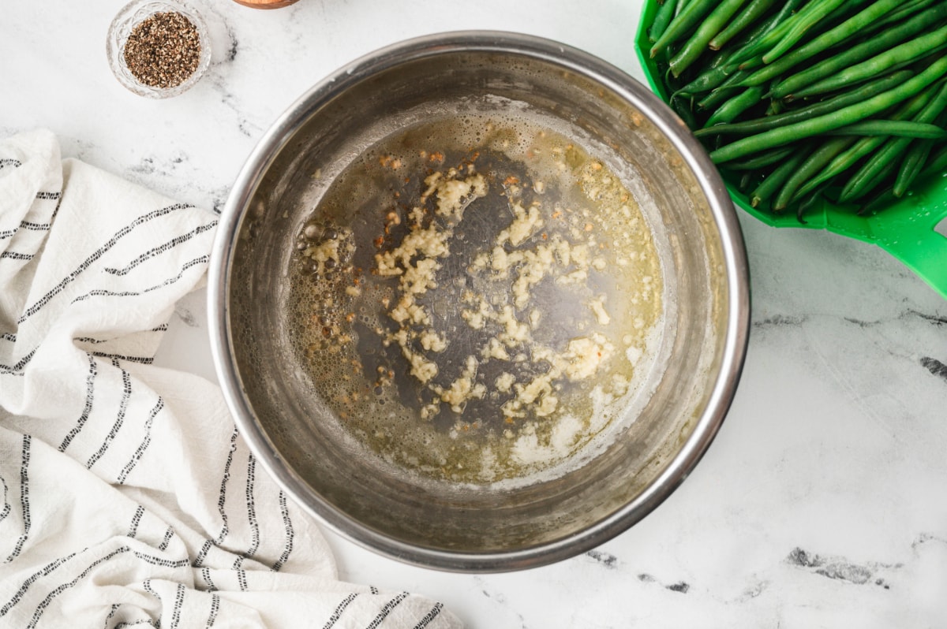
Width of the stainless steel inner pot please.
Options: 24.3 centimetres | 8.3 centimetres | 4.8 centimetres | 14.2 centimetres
24.3 centimetres
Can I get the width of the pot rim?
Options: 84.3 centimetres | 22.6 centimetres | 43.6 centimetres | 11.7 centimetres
22.6 centimetres
